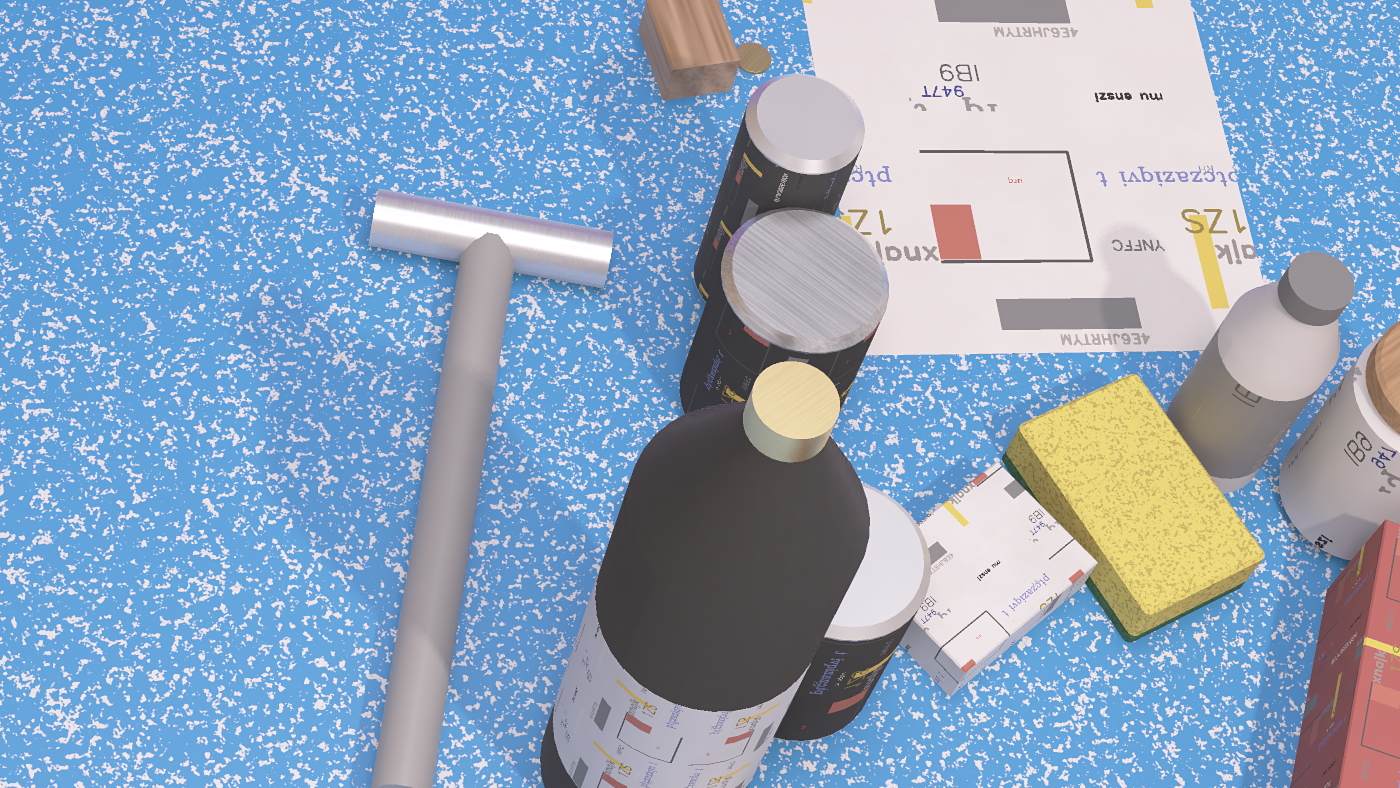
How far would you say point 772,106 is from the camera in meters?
1.226

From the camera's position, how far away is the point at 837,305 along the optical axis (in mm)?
1209

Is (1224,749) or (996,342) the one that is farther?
(996,342)

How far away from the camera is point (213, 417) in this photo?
125.1 centimetres

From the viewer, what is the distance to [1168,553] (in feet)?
4.162

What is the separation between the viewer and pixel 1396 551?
124.3 cm

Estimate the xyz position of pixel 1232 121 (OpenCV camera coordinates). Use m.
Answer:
(0.272, -0.139, 1.445)

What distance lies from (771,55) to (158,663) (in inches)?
17.55

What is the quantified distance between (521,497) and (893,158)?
0.273 metres

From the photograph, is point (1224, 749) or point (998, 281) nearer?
point (1224, 749)

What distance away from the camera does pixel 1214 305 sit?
1.383m

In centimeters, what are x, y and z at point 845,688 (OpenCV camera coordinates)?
(6.0, 12.2, 117.6)

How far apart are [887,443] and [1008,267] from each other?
4.83 inches

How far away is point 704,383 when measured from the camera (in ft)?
4.126

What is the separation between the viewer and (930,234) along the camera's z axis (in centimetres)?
137.3

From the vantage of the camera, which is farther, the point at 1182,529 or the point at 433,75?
the point at 433,75

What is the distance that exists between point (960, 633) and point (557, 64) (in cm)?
35.6

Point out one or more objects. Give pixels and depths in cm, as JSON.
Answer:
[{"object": "hammer", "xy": [458, 440], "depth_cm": 123.9}]
